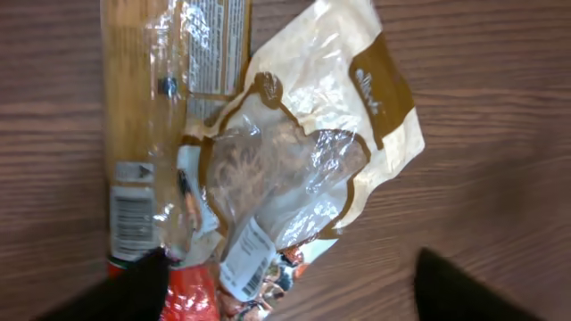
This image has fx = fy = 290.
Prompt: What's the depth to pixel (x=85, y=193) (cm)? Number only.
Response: 18.5

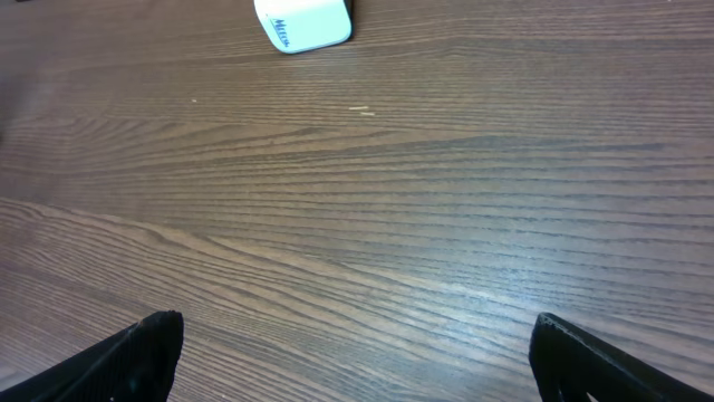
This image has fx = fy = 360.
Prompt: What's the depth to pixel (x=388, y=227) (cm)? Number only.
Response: 28.4

